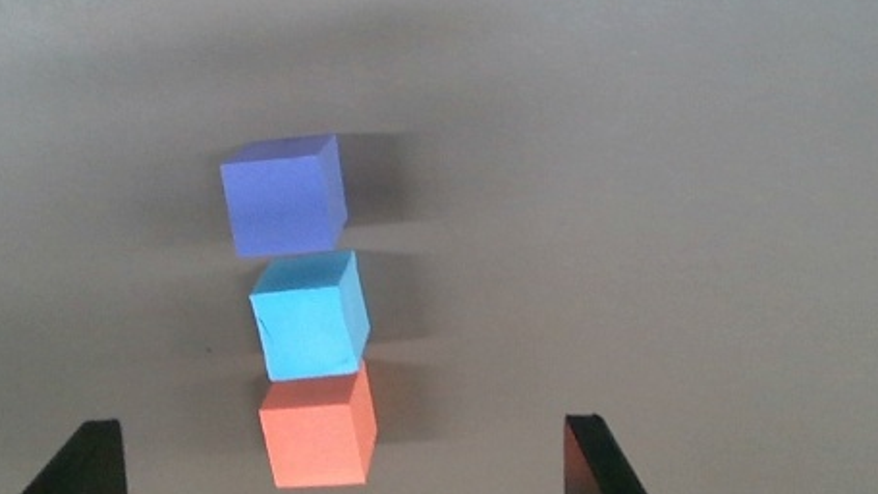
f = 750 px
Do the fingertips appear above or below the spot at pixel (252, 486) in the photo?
The fingertips appear above the spot at pixel (252, 486) in the photo.
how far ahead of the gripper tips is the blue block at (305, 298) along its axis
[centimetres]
29.3 centimetres forward.
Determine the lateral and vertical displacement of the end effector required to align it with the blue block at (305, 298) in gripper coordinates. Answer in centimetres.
The in-plane displacement from the gripper axis to the blue block at (305, 298) amounts to 4.1 centimetres to the left and 6.1 centimetres down.
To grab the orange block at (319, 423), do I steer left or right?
I'm going with left.
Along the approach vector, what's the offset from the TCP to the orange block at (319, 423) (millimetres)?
306 millimetres or so.
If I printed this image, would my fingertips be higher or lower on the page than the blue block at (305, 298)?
The fingertips are lower in the image.
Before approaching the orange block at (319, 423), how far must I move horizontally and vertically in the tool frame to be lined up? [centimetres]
Move the gripper 3.5 centimetres to the left and 15.0 centimetres down.
